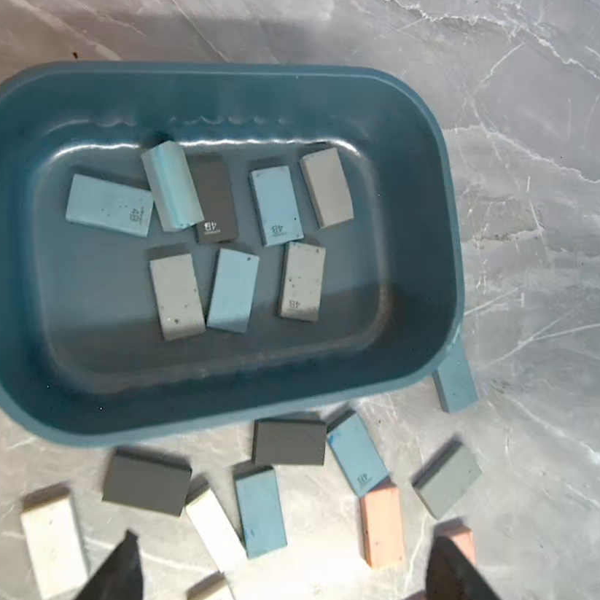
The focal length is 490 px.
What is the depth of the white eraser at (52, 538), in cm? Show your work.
Real size ≈ 4.6 cm
Edges: (43, 501), (65, 591)
Size in pixels = √((65 − 43)² + (591 − 501)²) = 93 px
Depth = focal length × real size / size in pixels = 490 × 4.6 / 93 = 24.2 cm
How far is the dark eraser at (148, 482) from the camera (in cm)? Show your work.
Real size ≈ 4.4 cm
Edges: (108, 474), (187, 491)
Size in pixels = √((187 − 108)² + (491 − 474)²) = 81 px
Depth = focal length × real size / size in pixels = 490 × 4.4 / 81 = 26.6 cm
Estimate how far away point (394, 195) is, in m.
0.322
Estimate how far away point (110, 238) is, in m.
0.283
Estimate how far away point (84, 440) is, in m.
0.215
